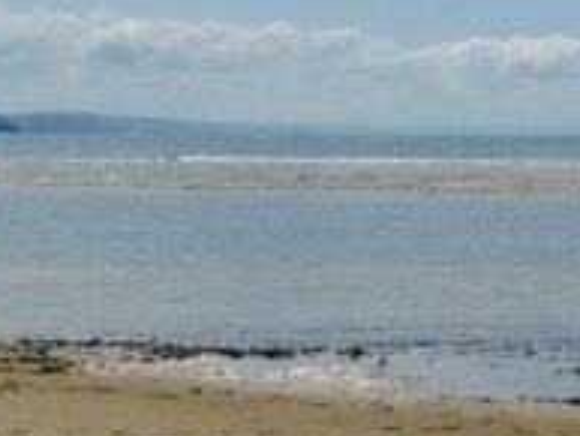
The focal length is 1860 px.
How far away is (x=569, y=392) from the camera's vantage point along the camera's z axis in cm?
2285

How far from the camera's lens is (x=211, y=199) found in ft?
252

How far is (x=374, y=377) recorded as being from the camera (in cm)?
2433

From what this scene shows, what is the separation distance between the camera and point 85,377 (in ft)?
78.7

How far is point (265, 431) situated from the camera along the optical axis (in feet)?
63.1

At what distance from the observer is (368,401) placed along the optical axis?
21810 millimetres

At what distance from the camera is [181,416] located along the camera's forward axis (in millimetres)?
20362

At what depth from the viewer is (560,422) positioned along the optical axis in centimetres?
2002

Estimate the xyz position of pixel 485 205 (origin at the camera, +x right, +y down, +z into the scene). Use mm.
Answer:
(7606, -458, 72270)

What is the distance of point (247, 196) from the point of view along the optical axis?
7908 cm
